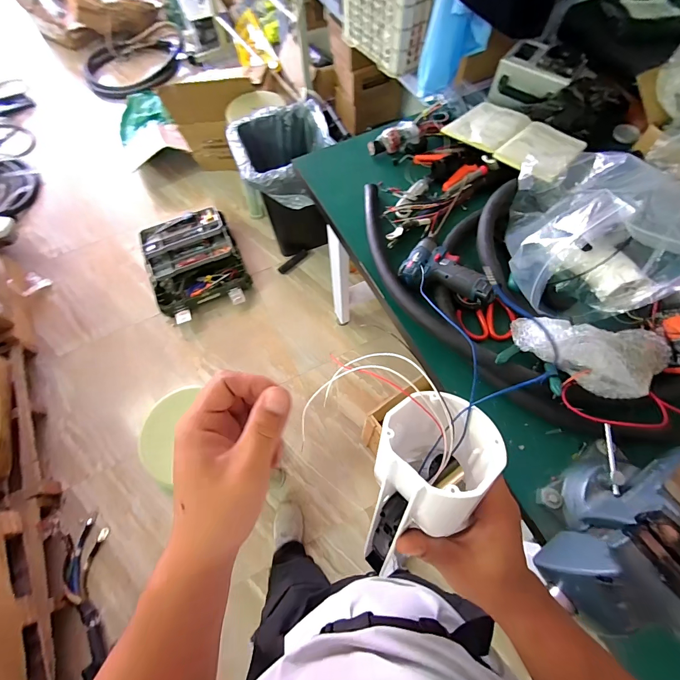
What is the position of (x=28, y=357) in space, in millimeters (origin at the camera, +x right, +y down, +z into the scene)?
(-1376, 77, 1502)

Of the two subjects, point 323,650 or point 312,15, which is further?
point 312,15

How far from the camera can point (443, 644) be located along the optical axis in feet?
1.001

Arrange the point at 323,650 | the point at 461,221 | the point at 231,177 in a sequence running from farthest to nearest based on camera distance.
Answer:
the point at 231,177, the point at 461,221, the point at 323,650

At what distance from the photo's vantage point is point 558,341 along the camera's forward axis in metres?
0.523

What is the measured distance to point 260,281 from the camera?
67.79 inches

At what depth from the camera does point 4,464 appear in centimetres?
125.4

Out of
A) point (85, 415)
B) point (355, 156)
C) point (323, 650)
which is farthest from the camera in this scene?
point (85, 415)

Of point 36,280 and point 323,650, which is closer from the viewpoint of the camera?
point 323,650

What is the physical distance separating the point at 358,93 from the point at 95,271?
64.31 inches

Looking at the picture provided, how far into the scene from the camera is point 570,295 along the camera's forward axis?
67.7cm

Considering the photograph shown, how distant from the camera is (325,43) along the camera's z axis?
170.7 centimetres

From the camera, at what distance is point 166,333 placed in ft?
5.310

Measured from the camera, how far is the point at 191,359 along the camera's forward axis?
155.6 centimetres

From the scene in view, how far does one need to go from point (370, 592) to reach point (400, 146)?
920mm

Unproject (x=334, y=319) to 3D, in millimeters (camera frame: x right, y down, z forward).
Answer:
(-28, -96, 1599)

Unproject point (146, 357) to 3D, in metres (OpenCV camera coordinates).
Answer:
(-0.904, 0.081, 1.589)

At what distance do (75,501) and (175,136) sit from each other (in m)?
1.902

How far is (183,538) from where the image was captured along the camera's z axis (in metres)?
0.210

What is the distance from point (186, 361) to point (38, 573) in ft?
2.805

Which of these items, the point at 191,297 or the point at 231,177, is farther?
the point at 231,177

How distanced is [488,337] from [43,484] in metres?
1.611

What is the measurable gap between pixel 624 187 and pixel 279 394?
2.514ft
